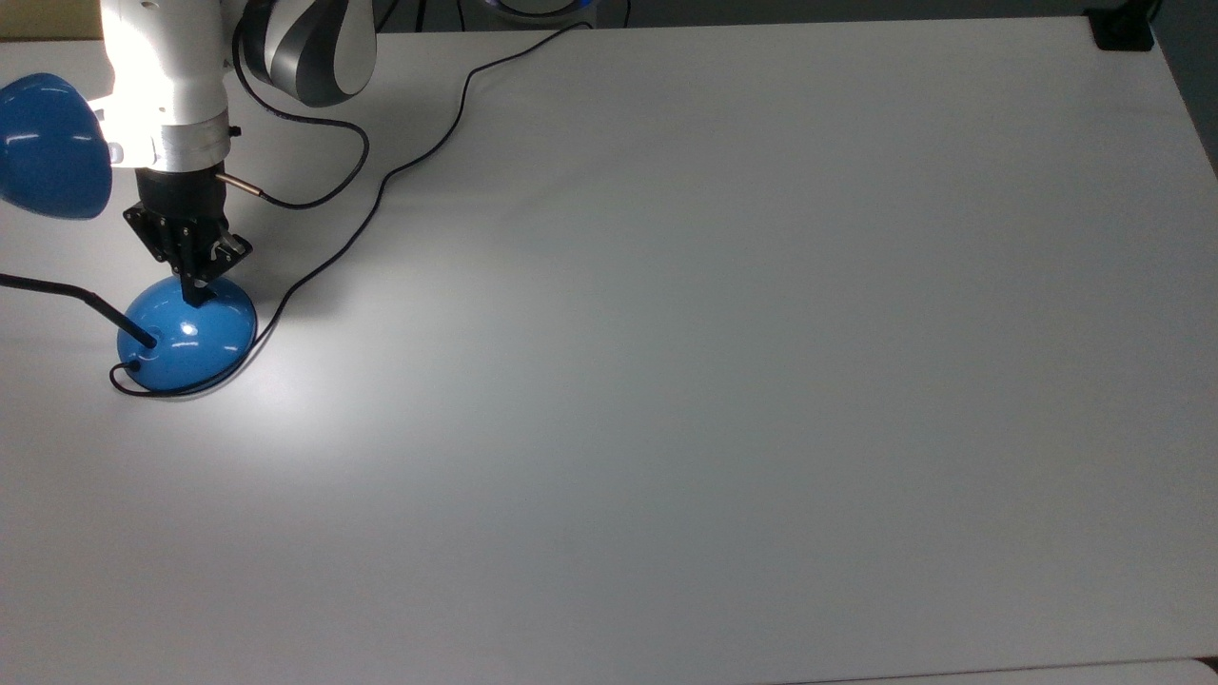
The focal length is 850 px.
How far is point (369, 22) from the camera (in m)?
0.734
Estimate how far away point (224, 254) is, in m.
0.814
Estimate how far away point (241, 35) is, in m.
0.711
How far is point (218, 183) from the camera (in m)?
0.773
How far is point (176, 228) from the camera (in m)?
0.808
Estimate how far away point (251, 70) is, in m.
0.738
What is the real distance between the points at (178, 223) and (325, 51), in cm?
23.7
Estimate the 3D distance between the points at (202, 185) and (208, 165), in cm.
2.4
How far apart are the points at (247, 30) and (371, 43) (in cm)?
10.0
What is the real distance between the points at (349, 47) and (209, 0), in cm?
10.9
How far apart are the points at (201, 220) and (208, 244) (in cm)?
2.8
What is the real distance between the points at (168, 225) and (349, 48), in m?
0.257
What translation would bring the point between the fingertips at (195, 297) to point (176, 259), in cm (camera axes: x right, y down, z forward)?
0.4, -3.5, -4.6
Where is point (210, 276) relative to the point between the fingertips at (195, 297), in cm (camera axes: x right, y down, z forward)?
3.8, -1.8, -4.7
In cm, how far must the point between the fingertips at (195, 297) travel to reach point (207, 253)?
6.5
